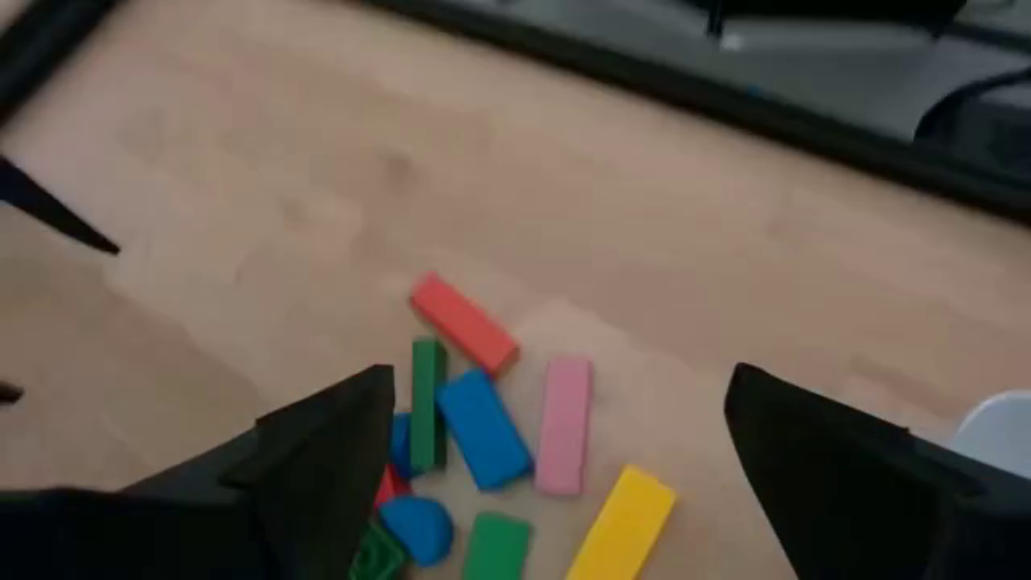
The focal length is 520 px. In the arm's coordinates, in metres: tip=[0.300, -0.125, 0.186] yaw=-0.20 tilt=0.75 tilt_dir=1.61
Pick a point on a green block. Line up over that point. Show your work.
Green block: at (500, 538)
Spot straight below the gripper: (614, 449)
Gap right in the image ≈ -0.061 m
Gap up in the image ≈ -0.045 m
Image right, in the arm's axes = (cos(yaw), sin(yaw)) = (cos(-0.20), sin(-0.20)) = (0.980, -0.199)
Image up, in the arm's axes = (-sin(yaw), cos(yaw)) = (0.199, 0.980)
Move = gap right · image right + gap up · image up = -0.061 · (0.980, -0.199) + (-0.045) · (0.199, 0.980) = (-0.069, -0.032) m
Target = tip + move = (0.300, -0.125) + (-0.069, -0.032) = (0.231, -0.157) m
Distance to move = √((-0.069)² + (-0.032)²) = 0.076 m
Lined up already (within 0.02 m)? 0.076 ≥ 0.02, so no
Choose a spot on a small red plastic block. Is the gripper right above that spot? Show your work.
Small red plastic block: at (456, 316)
Spot straight below the gripper: (614, 449)
Gap right in the image ≈ -0.089 m
Gap up in the image ≈ 0.078 m
Image right, in the arm's axes = (cos(yaw), sin(yaw)) = (cos(-0.20), sin(-0.20)) = (0.980, -0.199)
Image up, in the arm's axes = (-sin(yaw), cos(yaw)) = (0.199, 0.980)
Move = gap right · image right + gap up · image up = -0.089 · (0.980, -0.199) + 0.078 · (0.199, 0.980) = (-0.072, 0.094) m
Target = tip + move = (0.300, -0.125) + (-0.072, 0.094) = (0.228, -0.031) m
Distance to move = √((-0.072)² + 0.094²) = 0.118 m
Lined up (within 0.02 m)? 0.118 ≥ 0.02, so no
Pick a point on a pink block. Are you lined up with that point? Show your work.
Pink block: at (567, 384)
Spot straight below the gripper: (614, 449)
Gap right in the image ≈ -0.023 m
Gap up in the image ≈ 0.035 m
Image right, in the arm's axes = (cos(yaw), sin(yaw)) = (cos(-0.20), sin(-0.20)) = (0.980, -0.199)
Image up, in the arm's axes = (-sin(yaw), cos(yaw)) = (0.199, 0.980)
Move = gap right · image right + gap up · image up = -0.023 · (0.980, -0.199) + 0.035 · (0.199, 0.980) = (-0.016, 0.039) m
Target = tip + move = (0.300, -0.125) + (-0.016, 0.039) = (0.284, -0.086) m
Distance to move = √((-0.016)² + 0.039²) = 0.042 m
Lined up (within 0.02 m)? 0.042 ≥ 0.02, so no
